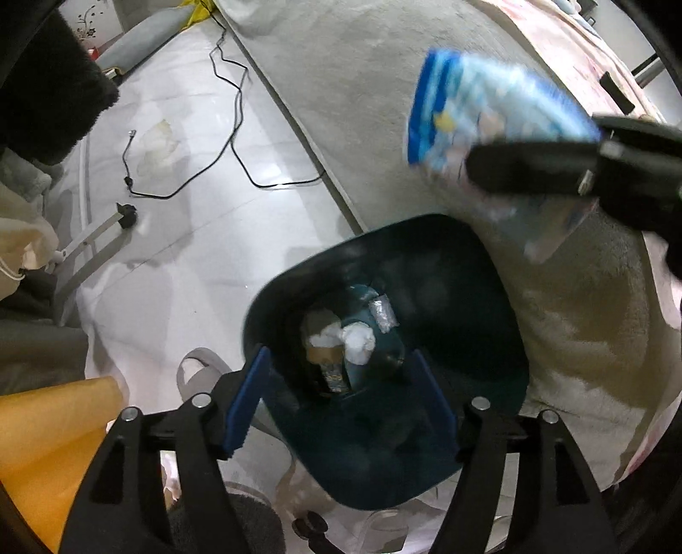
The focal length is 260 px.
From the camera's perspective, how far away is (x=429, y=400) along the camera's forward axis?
0.298 feet

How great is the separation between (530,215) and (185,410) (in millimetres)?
133

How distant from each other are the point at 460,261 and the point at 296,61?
0.37 meters

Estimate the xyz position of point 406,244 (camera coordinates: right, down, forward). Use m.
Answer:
(0.053, -0.029, 0.198)

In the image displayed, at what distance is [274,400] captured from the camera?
0.18 metres

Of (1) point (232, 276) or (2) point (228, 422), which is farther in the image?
(1) point (232, 276)

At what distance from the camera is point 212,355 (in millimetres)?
421

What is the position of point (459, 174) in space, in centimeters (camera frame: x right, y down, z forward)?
(4.4, -4.0, 8.3)

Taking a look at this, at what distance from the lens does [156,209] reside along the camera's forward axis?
433mm

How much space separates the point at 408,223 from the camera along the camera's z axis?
19.7cm

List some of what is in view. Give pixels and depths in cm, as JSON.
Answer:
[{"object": "dark trash bin", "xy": [489, 272], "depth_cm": 20.0}]

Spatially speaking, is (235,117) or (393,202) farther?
(235,117)

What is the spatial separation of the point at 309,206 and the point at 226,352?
1.027ft

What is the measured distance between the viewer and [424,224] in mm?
199

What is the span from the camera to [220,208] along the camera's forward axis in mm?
458

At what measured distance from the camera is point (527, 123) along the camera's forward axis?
5.2 cm

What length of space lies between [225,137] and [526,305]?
0.61 metres
